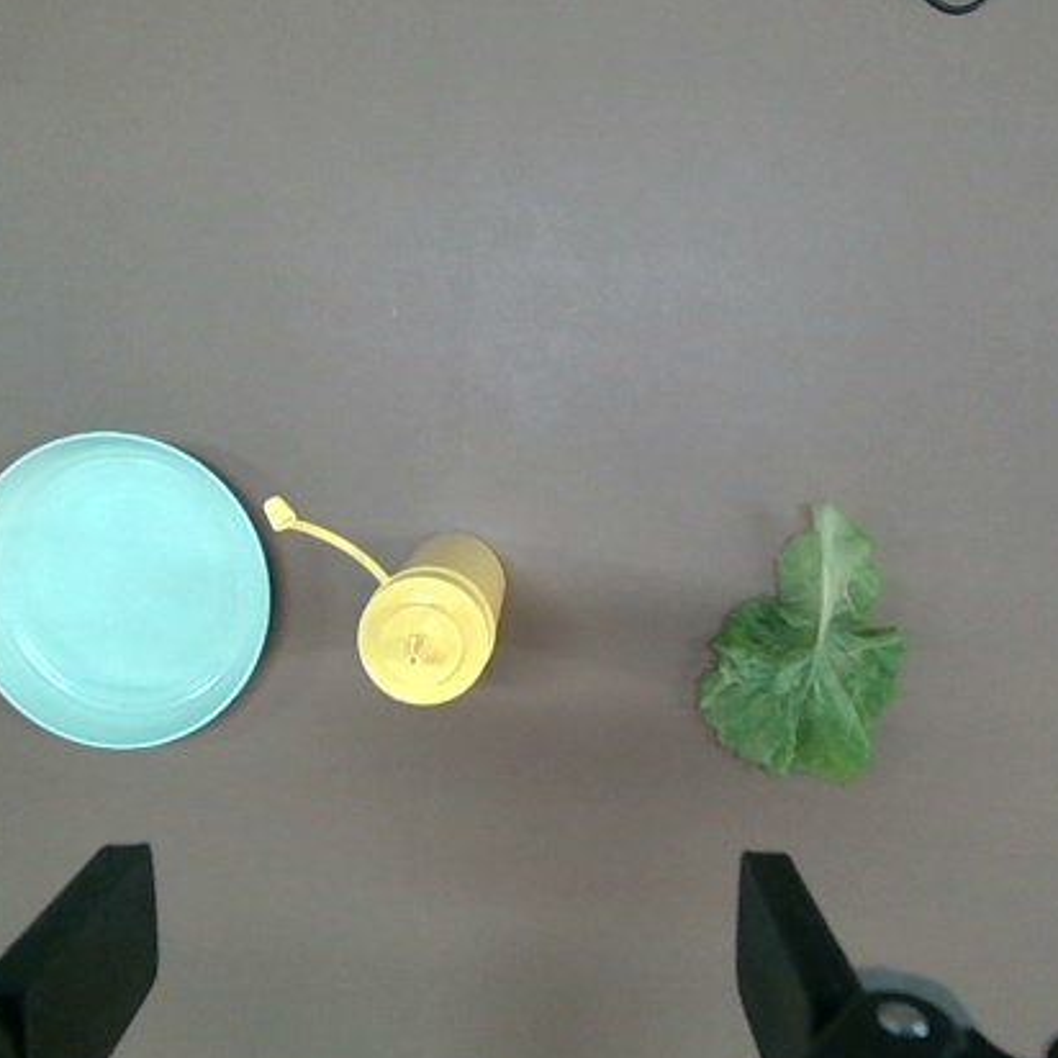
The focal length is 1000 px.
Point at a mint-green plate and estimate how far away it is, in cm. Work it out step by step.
Position in the image: (114, 581)
Opposite edges: (0, 476), (227, 703)
Size in the image = √((227 − 0)² + (703 − 476)²) = 321 px
Real size ≈ 19.8 cm
Distance from the camera = focal length × real size ÷ size in the image = 1000 × 19.8 ÷ 321 = 61.7 cm
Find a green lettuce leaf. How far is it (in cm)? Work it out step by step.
Position in the image: (792, 692)
Opposite edges: (753, 761), (872, 562)
Size in the image = √((872 − 753)² + (761 − 562)²) = 232 px
Real size ≈ 14.3 cm
Distance from the camera = focal length × real size ÷ size in the image = 1000 × 14.3 ÷ 232 = 61.6 cm
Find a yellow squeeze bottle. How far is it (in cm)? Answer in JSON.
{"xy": [427, 627], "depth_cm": 45.1}
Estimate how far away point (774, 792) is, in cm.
62.8
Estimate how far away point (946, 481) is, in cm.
60.1
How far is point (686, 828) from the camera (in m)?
0.63
